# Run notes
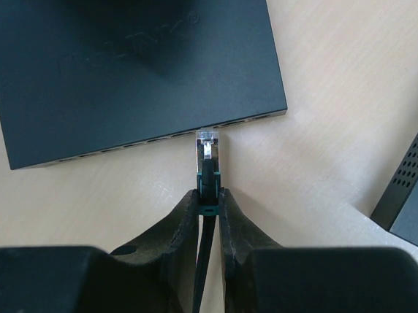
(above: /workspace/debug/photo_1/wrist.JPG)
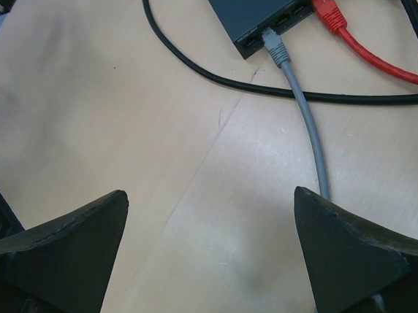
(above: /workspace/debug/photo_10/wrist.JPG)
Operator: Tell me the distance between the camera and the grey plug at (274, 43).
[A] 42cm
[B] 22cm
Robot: B
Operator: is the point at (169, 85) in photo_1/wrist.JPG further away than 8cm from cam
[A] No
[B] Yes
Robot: B
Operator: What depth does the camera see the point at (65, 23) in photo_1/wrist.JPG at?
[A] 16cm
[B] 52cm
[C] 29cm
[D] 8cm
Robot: A
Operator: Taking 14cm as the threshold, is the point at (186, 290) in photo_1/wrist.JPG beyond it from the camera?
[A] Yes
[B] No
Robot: B
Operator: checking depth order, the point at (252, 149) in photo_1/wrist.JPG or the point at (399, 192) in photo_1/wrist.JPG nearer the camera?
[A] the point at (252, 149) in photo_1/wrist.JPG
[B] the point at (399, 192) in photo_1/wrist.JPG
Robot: B
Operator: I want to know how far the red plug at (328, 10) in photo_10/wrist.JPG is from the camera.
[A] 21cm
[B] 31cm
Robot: A
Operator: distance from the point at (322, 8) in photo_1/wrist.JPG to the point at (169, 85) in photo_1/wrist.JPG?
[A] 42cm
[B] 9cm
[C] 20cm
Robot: B
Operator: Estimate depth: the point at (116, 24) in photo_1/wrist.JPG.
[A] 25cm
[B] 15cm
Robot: B
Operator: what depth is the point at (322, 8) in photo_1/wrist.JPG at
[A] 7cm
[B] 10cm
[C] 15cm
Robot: C
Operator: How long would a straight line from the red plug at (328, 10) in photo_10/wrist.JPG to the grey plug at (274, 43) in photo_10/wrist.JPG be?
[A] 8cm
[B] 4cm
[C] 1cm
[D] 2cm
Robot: B
